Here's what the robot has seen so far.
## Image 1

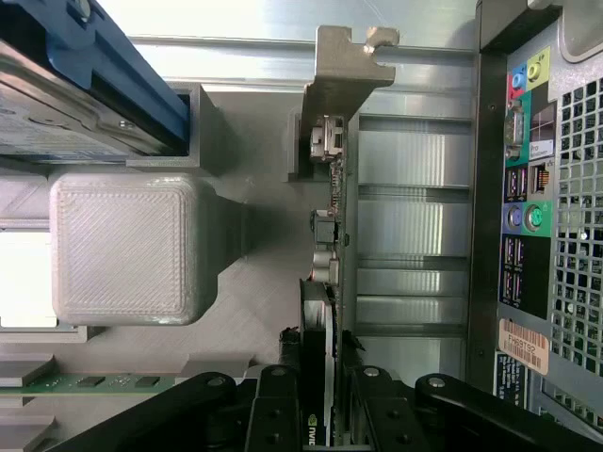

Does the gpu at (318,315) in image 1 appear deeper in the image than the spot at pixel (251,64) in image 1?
No

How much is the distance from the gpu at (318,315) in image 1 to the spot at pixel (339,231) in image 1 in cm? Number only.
3.2

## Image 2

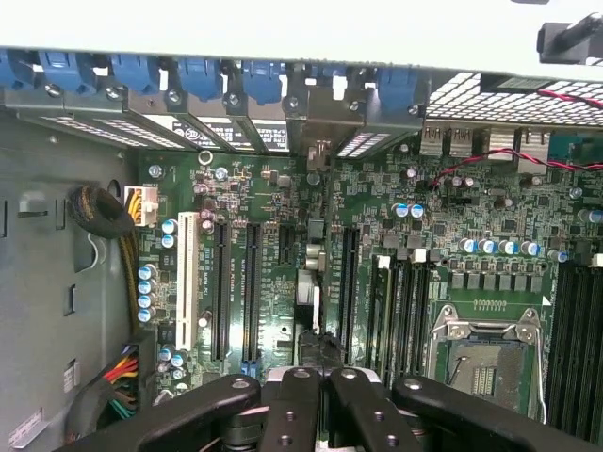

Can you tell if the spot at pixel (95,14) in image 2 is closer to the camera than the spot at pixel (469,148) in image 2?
Yes

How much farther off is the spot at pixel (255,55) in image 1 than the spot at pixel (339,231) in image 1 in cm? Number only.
7.1

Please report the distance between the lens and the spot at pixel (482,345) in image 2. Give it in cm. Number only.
24.4

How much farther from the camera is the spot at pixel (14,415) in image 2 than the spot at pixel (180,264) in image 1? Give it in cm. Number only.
8.1

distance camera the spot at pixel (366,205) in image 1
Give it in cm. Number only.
21.5

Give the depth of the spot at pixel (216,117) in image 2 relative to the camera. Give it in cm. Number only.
13.4

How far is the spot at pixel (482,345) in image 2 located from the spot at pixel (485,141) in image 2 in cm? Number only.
13.2

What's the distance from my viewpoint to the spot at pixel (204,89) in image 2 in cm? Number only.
11.6

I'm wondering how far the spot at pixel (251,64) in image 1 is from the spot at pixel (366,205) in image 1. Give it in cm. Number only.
10.4

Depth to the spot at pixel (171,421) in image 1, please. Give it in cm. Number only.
8.4

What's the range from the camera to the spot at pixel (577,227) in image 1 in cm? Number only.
14.8

